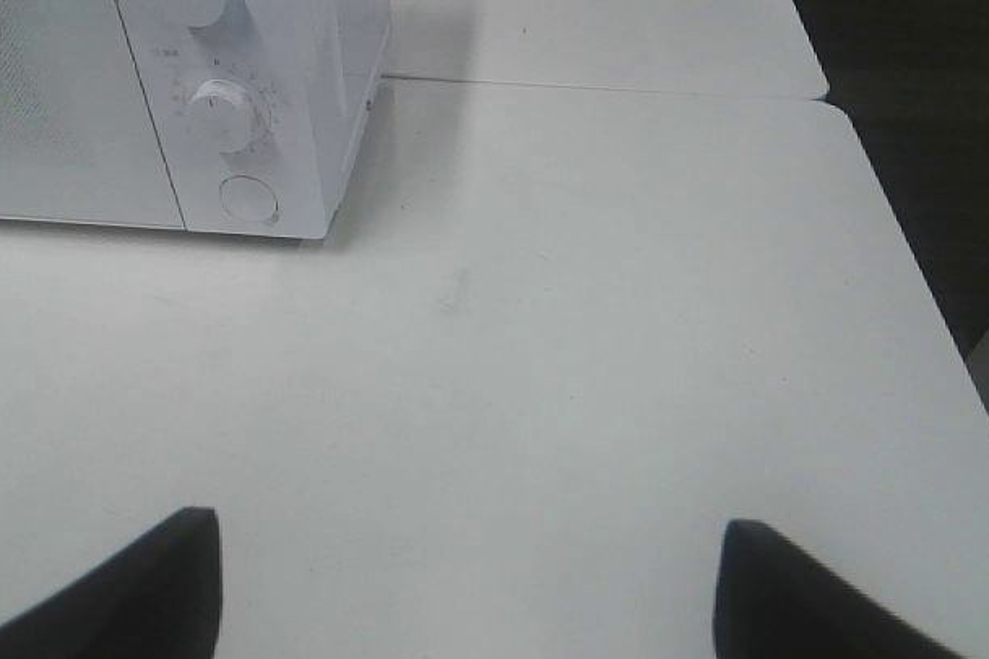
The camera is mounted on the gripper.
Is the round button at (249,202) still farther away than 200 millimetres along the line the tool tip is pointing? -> Yes
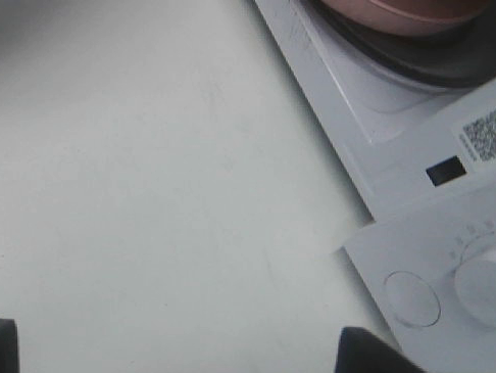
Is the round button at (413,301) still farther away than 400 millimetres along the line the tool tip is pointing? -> No
